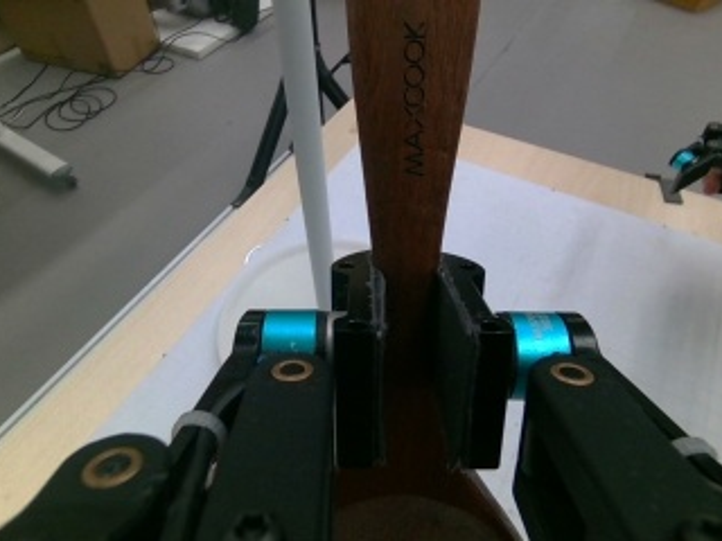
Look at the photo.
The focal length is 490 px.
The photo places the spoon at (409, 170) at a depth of 0.3 ft.
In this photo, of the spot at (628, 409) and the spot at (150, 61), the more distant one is the spot at (150, 61).
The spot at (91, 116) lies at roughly 5.9 ft from the camera.
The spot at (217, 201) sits 4.9 ft from the camera.
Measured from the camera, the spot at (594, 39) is 7.0 ft away.
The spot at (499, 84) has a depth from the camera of 6.3 ft.
